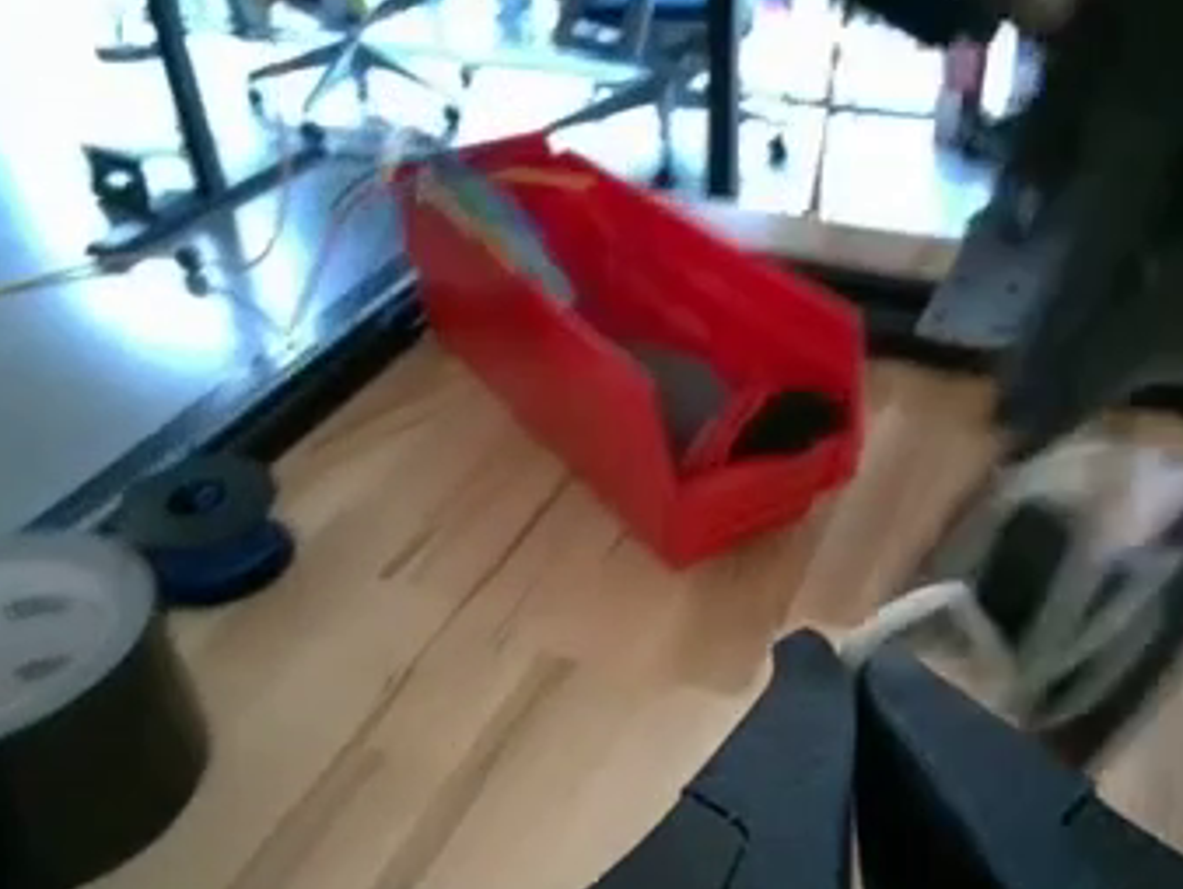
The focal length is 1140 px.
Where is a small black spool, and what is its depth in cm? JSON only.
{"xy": [201, 526], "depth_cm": 47.9}
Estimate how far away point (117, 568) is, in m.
0.392
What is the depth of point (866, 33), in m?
0.240
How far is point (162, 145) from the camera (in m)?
2.991
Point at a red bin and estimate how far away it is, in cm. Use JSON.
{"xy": [677, 292], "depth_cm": 58.3}
